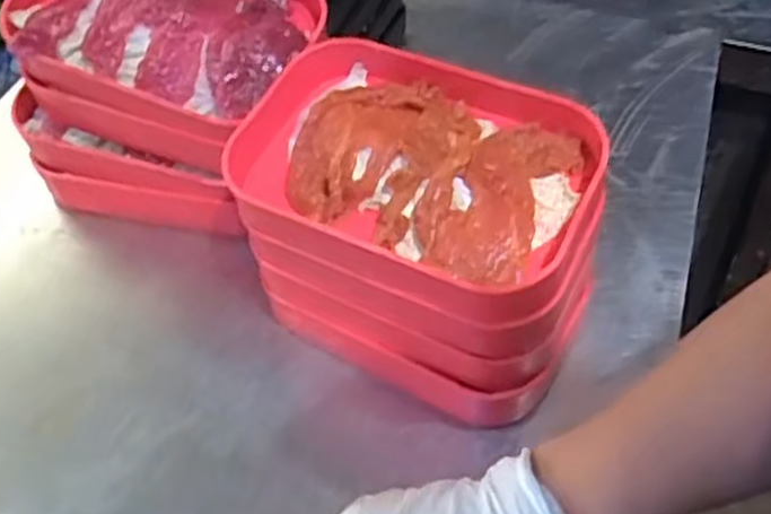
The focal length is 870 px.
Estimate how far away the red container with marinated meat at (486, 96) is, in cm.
45.5
